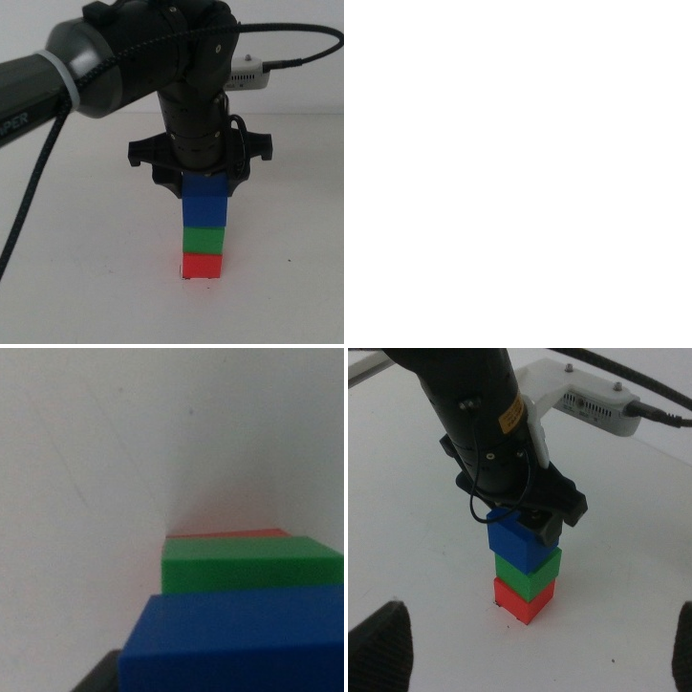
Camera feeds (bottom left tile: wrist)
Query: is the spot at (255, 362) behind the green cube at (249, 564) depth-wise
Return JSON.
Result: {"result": true}
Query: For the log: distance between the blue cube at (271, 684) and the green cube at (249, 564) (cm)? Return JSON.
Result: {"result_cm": 7.4}
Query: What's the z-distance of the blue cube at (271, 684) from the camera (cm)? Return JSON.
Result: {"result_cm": 10.3}
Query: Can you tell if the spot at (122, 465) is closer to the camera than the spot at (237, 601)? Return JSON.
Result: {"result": false}
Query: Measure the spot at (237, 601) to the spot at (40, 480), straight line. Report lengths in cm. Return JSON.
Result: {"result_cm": 12.8}
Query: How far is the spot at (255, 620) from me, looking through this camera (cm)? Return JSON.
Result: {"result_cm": 12.5}
